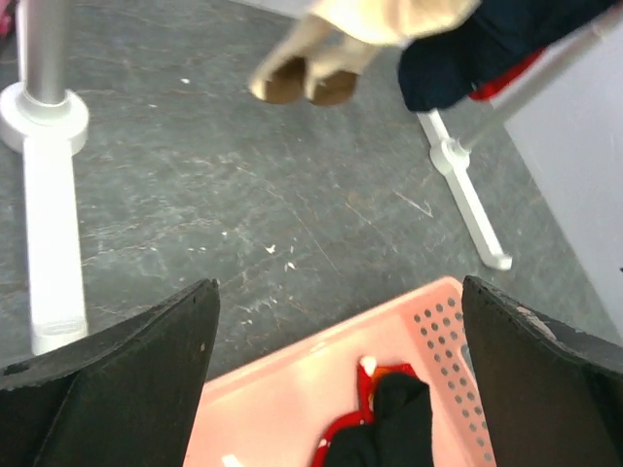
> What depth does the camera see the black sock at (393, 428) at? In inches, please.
14.0in
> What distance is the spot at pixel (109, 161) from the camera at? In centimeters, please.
36.9cm
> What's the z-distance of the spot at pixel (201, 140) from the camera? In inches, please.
16.8in
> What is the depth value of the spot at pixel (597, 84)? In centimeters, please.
70.8cm
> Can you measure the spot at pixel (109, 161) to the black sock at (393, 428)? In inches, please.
13.1in
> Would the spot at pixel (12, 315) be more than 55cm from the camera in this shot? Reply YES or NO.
NO
